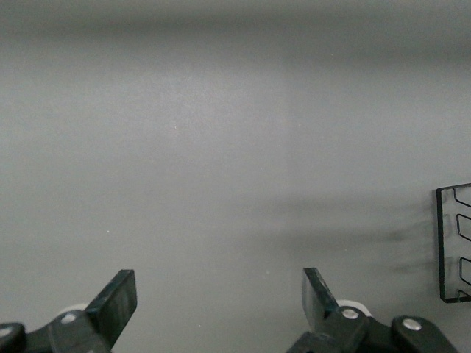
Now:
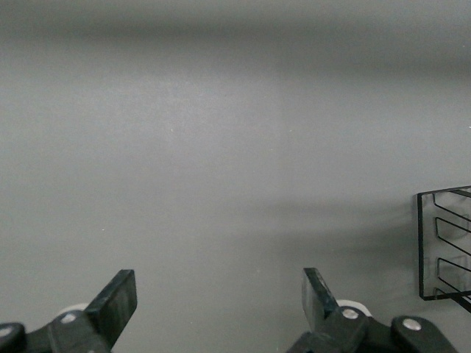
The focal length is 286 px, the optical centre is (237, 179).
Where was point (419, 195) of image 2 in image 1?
[439, 190]
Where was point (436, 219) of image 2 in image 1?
[458, 216]
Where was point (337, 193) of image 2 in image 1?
[350, 190]
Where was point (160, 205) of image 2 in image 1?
[165, 205]
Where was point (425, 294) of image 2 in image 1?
[446, 296]
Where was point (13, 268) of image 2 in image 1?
[20, 271]
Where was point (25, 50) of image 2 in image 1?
[25, 49]
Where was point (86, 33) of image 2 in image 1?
[86, 29]
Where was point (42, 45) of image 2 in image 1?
[42, 44]
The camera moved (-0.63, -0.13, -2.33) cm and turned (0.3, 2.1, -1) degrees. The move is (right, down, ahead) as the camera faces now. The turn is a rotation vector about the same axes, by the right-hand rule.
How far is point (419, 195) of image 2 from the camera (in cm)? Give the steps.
In image 1: (439, 190)
Lens distortion: small
Without the rotation = (439, 190) rotated by (-0.3, -2.1, 1) degrees = (423, 195)
Shift in x = 423 - 419 = 4 px, too small to triangulate
Depth ≈ 56.7 cm
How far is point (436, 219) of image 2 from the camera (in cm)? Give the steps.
In image 1: (458, 216)
Lens distortion: small
Without the rotation = (458, 216) rotated by (-0.3, -2.1, 1) degrees = (441, 220)
Shift in x = 441 - 436 = 5 px, too small to triangulate
Depth ≈ 57.3 cm
